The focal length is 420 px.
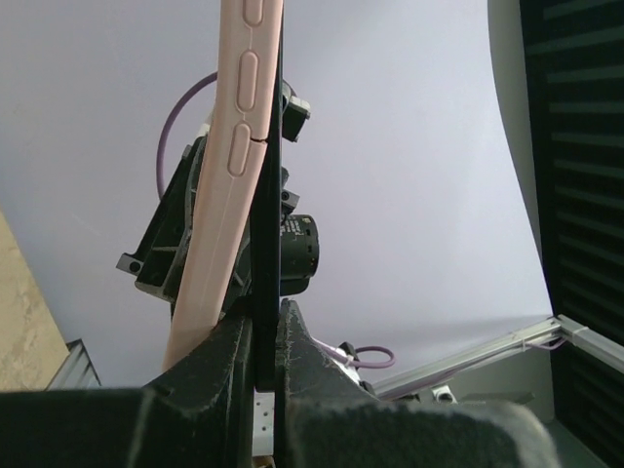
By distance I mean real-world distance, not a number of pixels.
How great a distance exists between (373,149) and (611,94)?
1.749 meters

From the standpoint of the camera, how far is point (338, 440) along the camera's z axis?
3.1 centimetres

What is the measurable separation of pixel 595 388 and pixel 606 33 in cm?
210.5

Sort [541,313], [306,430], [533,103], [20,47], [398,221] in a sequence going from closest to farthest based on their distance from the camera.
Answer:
[306,430], [20,47], [398,221], [541,313], [533,103]

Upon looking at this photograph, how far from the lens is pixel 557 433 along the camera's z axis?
2.984m

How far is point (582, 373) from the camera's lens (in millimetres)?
2777

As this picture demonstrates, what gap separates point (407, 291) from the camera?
0.852 meters

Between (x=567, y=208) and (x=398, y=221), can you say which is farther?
(x=567, y=208)

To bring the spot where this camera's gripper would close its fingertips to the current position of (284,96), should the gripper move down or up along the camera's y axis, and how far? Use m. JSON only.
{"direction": "up", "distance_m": 0.114}

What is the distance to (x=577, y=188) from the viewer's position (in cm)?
227.7

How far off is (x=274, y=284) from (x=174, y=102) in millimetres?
639

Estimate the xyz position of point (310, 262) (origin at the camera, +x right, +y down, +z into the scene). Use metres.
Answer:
(-0.002, 0.024, 0.353)

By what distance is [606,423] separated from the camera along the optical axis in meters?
2.725

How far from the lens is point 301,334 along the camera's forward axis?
0.106m

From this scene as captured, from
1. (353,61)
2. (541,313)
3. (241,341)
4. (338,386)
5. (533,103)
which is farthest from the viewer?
(533,103)

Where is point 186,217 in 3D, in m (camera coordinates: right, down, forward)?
(-0.074, -0.009, 0.243)

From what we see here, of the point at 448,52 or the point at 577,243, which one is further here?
the point at 577,243

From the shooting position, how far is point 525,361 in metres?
2.830

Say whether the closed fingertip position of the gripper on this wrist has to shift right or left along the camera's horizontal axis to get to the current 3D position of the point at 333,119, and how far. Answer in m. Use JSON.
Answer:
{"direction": "right", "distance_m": 0.054}

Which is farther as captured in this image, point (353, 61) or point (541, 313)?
point (541, 313)

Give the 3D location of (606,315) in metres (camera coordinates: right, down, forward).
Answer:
(1.635, 0.453, 2.388)

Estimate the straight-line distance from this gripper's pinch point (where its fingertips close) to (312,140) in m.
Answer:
0.638

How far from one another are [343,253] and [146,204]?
0.371 meters

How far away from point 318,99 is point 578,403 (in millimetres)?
3115

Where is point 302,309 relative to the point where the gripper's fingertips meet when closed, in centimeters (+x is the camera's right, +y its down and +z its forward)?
(-0.3, 12.2, 66.9)

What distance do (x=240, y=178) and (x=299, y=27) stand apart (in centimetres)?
69.4

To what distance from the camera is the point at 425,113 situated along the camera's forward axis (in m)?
0.796
